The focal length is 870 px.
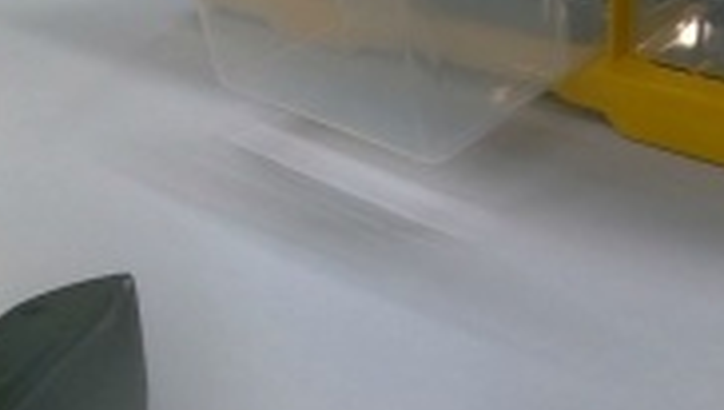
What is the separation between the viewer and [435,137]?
265 millimetres

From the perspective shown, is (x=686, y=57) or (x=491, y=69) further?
(x=686, y=57)

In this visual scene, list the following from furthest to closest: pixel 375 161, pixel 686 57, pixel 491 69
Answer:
1. pixel 375 161
2. pixel 686 57
3. pixel 491 69

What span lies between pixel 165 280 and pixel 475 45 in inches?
4.78

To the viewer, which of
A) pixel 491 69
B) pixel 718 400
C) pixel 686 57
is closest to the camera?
pixel 718 400

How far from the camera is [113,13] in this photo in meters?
0.497

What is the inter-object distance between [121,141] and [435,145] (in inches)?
6.09

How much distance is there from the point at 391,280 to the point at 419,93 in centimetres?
5.7

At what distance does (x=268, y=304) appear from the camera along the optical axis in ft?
0.864

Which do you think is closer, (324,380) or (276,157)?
(324,380)

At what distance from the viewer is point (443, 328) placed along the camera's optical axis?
24.2 centimetres

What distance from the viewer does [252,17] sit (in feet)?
0.977

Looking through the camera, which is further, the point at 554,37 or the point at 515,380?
the point at 554,37

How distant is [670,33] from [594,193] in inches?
2.52

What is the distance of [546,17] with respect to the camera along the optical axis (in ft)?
0.924

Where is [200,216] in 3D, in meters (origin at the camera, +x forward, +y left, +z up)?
(0.309, 0.055, -0.004)

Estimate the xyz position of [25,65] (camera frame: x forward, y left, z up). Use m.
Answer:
(0.446, 0.161, 0.067)

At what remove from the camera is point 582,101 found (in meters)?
0.320

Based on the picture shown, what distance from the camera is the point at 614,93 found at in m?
0.307

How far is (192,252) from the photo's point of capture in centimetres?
29.1

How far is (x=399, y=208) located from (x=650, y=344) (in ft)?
0.337

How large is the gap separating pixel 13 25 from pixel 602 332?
15.45 inches

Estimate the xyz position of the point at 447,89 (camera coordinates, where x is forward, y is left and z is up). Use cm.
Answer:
(25.9, -2.6, 3.4)
